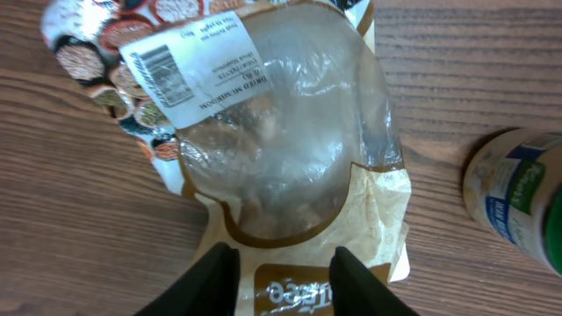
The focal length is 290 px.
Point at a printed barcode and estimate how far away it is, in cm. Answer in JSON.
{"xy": [176, 93], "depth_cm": 12.4}
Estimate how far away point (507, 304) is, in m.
0.19
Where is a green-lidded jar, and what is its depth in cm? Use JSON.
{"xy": [512, 190], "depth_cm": 13.5}
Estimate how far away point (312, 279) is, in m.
0.14
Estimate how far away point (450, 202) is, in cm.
18.1
